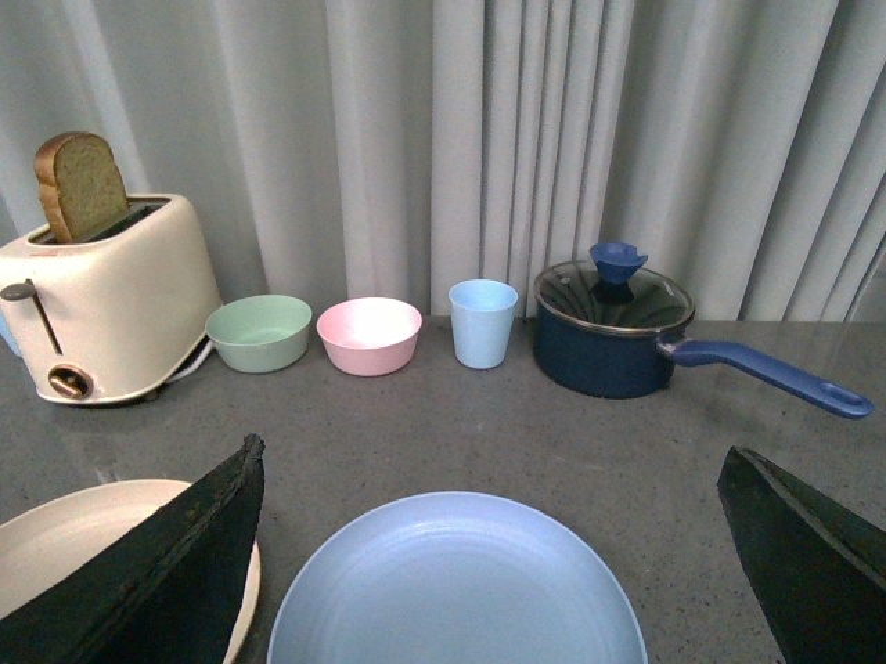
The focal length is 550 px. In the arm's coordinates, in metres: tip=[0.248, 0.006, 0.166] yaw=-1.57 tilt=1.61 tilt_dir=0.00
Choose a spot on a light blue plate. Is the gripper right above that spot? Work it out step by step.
Light blue plate: at (456, 581)
Where the gripper would land: below the image
Offset right in the image ≈ -0.007 m
Offset up in the image ≈ 0.184 m
Image right, in the arm's axes = (cos(yaw), sin(yaw)) = (cos(-1.57), sin(-1.57)) = (0.001, -1.000)
Image up, in the arm's axes = (-sin(yaw), cos(yaw)) = (1.000, 0.001)
Move = offset right × image right + offset up × image up = -0.007 × (0.001, -1.000) + 0.184 × (1.000, 0.001) = (0.184, 0.007) m
New position = tip + move = (0.248, 0.006) + (0.184, 0.007) = (0.432, 0.013) m
Distance to move = √(0.184² + 0.007²) = 0.184 m
Lined up (within 0.02 m)? 0.184 ≥ 0.02, so no
